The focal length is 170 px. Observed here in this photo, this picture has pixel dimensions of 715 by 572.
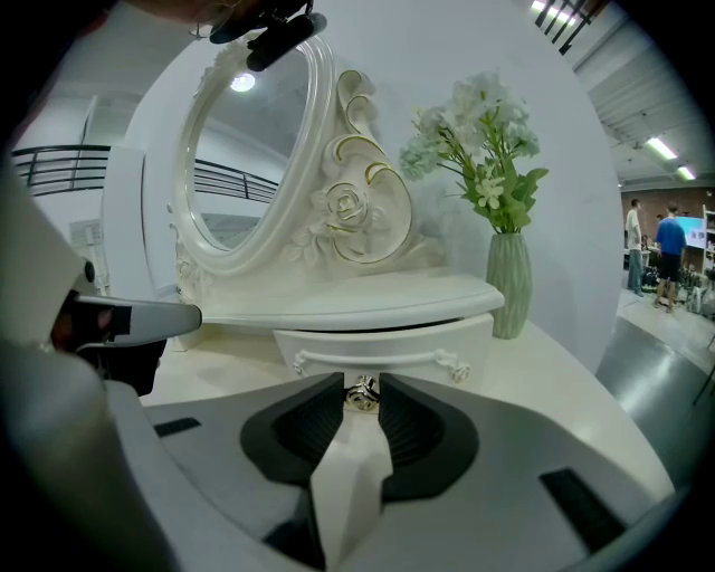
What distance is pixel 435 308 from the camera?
0.094m

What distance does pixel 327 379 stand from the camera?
98 millimetres

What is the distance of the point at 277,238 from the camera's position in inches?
9.82

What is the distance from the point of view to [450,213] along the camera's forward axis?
237mm

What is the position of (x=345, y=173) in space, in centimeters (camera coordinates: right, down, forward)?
(-2.0, -16.0, 21.0)

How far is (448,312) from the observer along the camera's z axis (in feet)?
0.300

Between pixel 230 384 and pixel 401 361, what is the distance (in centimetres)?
23.6

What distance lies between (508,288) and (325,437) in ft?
0.694

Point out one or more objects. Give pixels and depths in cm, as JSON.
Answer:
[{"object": "drawer", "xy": [384, 342], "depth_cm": 10.2}, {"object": "little gold knob", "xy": [362, 394], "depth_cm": 9.6}]

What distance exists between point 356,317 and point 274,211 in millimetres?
231

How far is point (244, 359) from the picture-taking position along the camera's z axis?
23.9 centimetres

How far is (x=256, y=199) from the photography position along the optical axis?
3.383m

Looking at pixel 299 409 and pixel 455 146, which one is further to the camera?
pixel 455 146

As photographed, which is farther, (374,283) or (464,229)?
(464,229)

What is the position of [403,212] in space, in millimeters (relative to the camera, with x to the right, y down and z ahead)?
(55, -96, 200)

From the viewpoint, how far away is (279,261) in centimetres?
27.1

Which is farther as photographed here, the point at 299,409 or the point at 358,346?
the point at 358,346

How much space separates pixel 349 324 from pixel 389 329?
25mm
